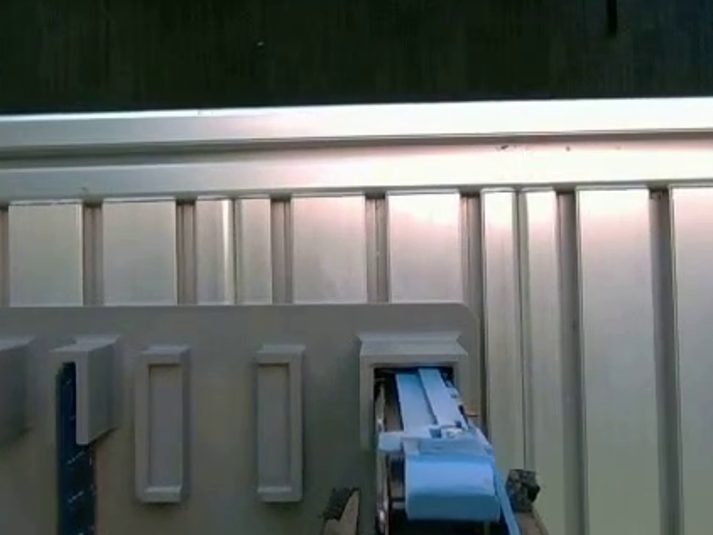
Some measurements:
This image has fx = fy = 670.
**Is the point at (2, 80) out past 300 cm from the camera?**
No.

